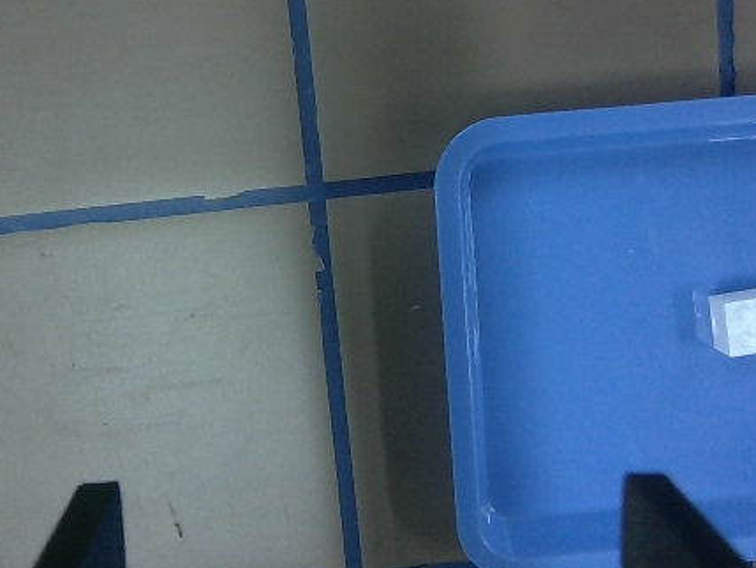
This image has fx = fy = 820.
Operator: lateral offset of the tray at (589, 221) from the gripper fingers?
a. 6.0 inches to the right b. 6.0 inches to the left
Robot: a. 6.0 inches to the right
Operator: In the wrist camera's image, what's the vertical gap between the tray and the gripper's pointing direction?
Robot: 0.4 inches up
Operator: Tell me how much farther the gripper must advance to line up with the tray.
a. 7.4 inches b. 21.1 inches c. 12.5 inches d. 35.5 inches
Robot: c. 12.5 inches
